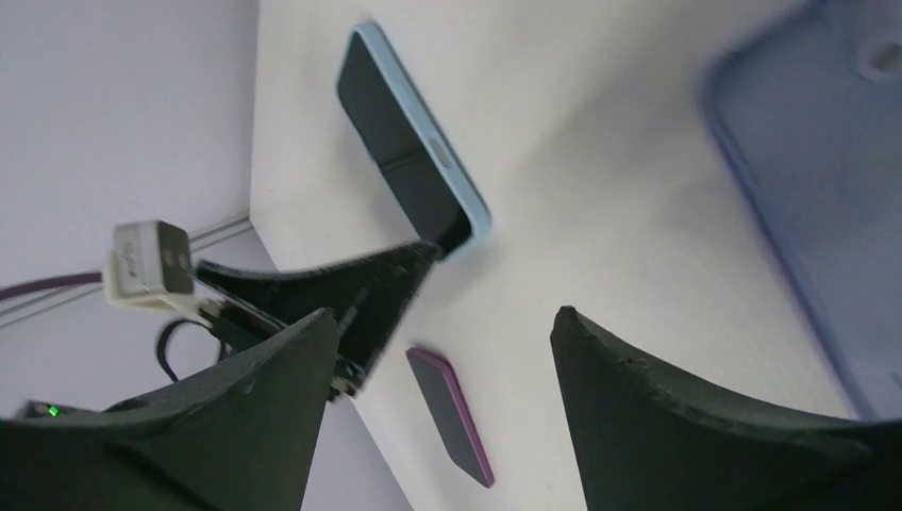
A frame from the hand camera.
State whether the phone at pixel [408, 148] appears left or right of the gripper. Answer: left
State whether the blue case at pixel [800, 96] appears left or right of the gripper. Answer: right
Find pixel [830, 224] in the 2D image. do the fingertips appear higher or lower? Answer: lower
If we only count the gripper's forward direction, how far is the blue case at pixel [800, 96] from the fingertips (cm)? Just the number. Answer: 3.2
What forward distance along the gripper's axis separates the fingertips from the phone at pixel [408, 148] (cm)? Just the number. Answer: 15.4
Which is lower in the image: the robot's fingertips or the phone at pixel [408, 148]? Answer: the robot's fingertips
